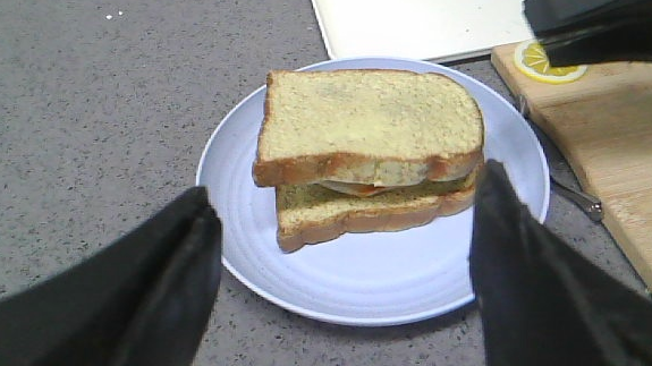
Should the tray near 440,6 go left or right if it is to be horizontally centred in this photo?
left
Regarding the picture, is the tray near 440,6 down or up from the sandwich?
up
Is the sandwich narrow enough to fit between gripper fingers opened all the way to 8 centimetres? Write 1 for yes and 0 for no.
0
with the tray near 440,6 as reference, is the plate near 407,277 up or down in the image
down
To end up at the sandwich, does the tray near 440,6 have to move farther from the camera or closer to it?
closer
